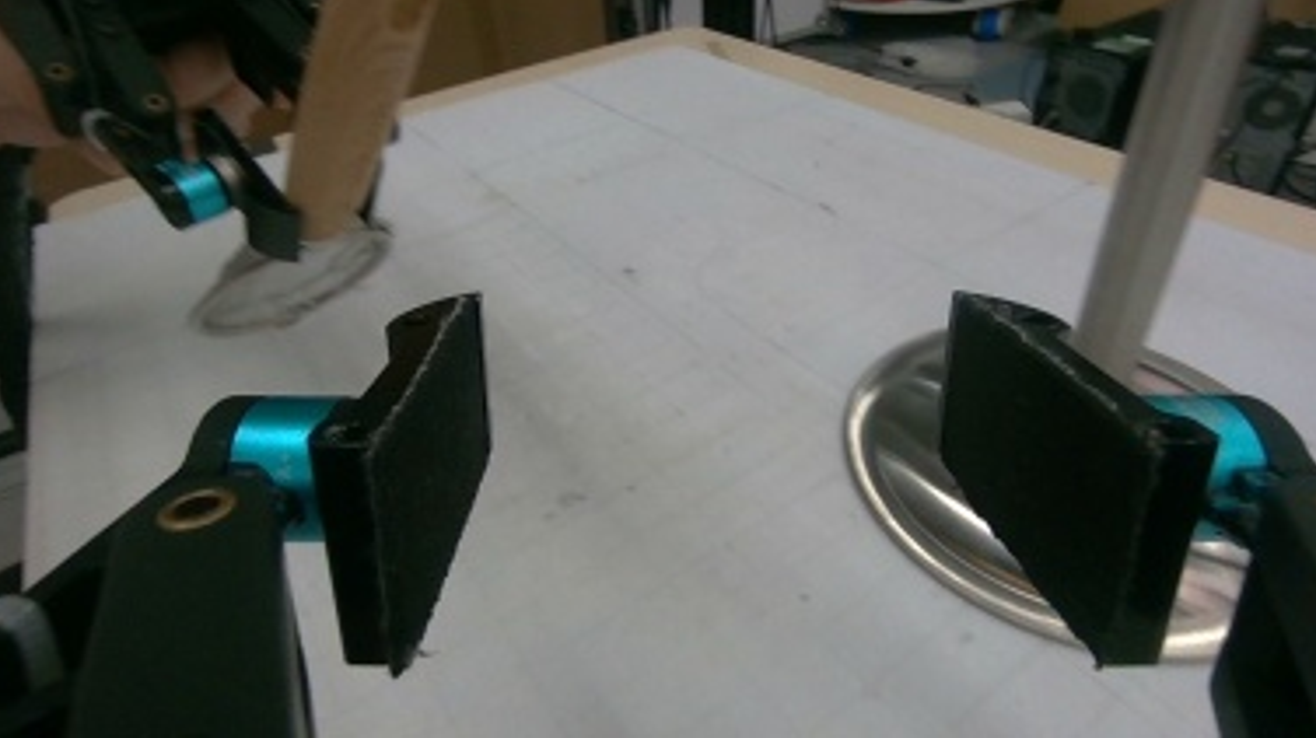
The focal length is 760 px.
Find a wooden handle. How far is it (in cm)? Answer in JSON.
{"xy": [376, 12], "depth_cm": 13.1}
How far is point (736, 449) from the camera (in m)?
0.275
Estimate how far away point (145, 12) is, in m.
0.224
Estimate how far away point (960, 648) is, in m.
0.207
